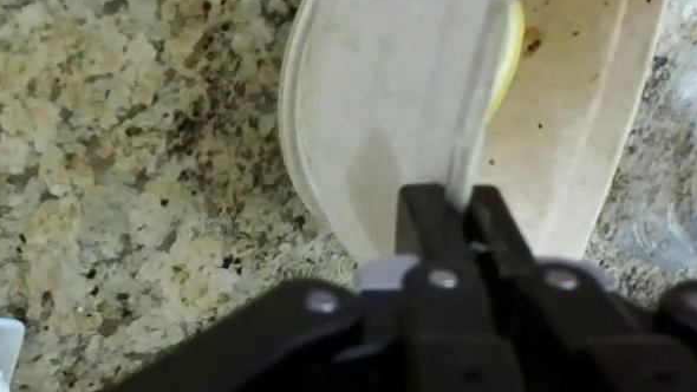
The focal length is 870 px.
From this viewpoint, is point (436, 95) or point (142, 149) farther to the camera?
point (142, 149)

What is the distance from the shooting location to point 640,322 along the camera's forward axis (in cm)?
12.3

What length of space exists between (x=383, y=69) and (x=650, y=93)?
45.0 cm

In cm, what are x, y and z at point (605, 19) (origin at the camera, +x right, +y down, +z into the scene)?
(8.1, -5.6, 27.9)

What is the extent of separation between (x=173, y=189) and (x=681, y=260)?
45.0 cm

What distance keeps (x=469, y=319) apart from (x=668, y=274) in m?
0.64

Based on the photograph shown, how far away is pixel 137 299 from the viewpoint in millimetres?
436

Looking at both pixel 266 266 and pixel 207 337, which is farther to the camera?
pixel 266 266

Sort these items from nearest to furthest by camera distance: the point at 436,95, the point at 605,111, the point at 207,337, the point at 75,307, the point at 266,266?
the point at 207,337, the point at 436,95, the point at 605,111, the point at 75,307, the point at 266,266

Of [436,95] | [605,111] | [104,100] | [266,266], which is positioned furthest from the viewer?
[266,266]

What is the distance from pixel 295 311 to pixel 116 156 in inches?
11.68

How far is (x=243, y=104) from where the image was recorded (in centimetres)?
42.2

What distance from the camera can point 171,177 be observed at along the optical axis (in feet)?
1.37

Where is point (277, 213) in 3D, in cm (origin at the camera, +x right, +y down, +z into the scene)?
(-3.9, 0.9, 46.3)

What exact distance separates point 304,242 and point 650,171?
28.3cm

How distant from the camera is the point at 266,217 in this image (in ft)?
1.51

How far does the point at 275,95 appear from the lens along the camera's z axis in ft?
1.41

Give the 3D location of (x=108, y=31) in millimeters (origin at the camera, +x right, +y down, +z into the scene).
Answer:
(-104, -71, 367)

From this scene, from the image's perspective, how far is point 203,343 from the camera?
0.11 metres

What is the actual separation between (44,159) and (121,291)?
3.35 inches

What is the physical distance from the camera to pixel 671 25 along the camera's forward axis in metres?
0.57

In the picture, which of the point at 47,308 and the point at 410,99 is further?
the point at 47,308

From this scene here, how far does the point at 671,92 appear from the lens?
23.72 inches
